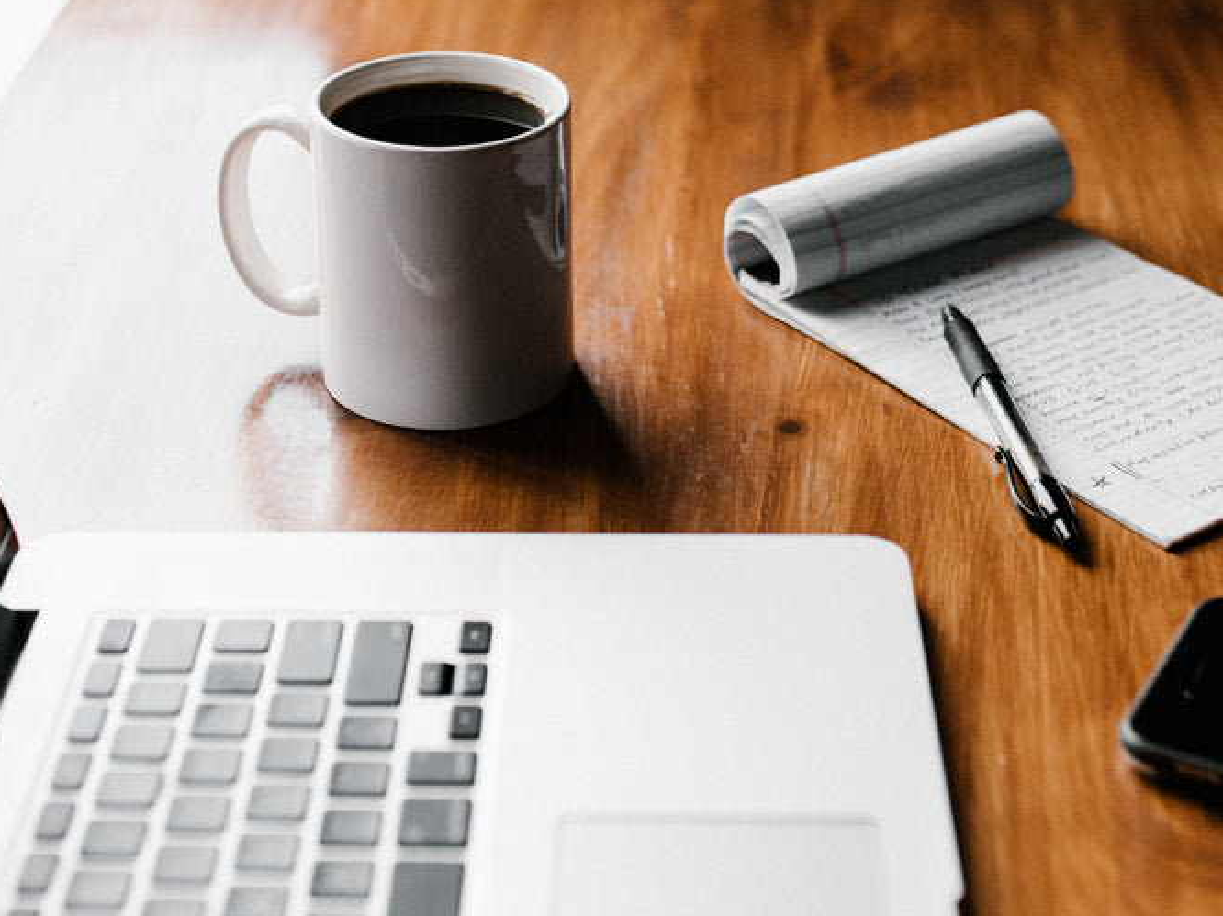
true width of the ballpoint pen (inches) = 0.4
length (the coffee mug rim located at (428, 68)) (inches) = 2.8
measured depth of the coffee mug rim located at (428, 68) (inches) = 23.5
distance between the ballpoint pen located at (1010, 435) and the coffee mug rim located at (428, 68) (inches) = 7.5
